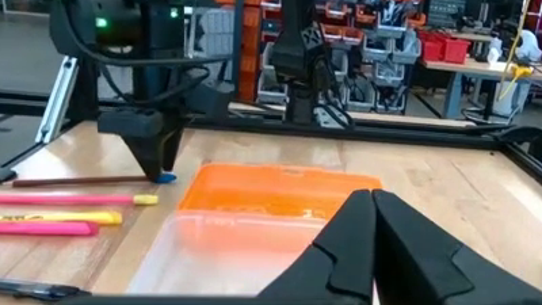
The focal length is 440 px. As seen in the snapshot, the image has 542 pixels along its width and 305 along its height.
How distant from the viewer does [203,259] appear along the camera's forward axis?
0.414m

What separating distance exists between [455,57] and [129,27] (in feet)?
6.907

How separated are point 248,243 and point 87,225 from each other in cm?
15.5

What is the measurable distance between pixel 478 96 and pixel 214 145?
3.384 metres

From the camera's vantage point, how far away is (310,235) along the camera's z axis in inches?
16.45

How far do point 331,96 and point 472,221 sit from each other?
13.30 inches

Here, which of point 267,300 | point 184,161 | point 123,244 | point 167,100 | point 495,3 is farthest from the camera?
point 495,3

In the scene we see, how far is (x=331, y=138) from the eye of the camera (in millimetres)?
743

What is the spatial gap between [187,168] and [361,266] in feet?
1.811

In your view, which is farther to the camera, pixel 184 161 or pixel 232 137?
pixel 232 137

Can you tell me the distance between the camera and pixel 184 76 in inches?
19.38

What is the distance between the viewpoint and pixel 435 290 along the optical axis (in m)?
0.059

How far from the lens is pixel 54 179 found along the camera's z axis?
551 mm

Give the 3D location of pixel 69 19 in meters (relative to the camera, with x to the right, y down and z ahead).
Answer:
(-0.177, -0.119, 0.409)

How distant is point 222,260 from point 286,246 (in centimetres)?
6.1

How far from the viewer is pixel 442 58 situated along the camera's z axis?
7.165ft

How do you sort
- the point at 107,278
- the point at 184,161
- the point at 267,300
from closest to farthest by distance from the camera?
the point at 267,300 → the point at 107,278 → the point at 184,161

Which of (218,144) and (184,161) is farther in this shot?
(218,144)

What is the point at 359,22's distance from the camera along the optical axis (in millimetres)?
2122

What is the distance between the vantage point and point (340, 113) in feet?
2.500

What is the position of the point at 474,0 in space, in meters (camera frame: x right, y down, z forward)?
(1.790, -1.335, 3.605)

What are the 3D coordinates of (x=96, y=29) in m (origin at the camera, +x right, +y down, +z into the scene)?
(-0.159, -0.115, 0.423)

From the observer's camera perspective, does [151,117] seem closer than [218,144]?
Yes
